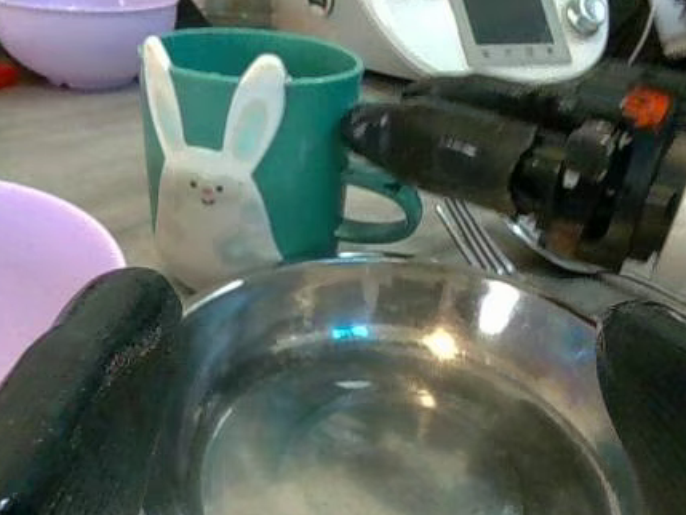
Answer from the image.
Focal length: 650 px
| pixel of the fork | (472, 234) |
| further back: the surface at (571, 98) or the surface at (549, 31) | the surface at (549, 31) |
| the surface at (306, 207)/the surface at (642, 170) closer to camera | the surface at (642, 170) |
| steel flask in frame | no |
